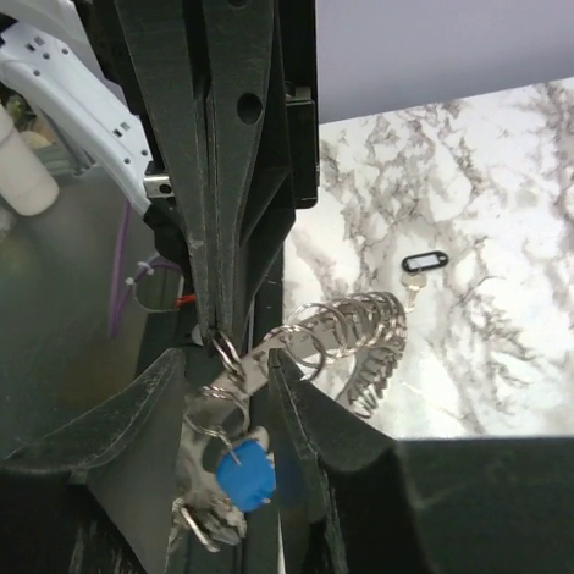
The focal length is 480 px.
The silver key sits 40.2 centimeters from the gripper's fingertips.
